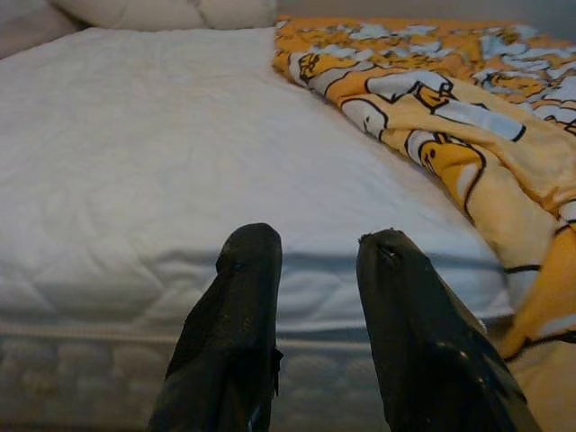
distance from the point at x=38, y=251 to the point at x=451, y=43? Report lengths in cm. 109.9
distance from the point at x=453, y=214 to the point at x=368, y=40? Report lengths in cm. 80.1
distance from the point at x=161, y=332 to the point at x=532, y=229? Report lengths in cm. 40.7
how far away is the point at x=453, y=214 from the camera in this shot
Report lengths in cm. 42.7
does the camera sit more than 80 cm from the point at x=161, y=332 No.
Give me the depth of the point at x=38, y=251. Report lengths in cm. 38.5
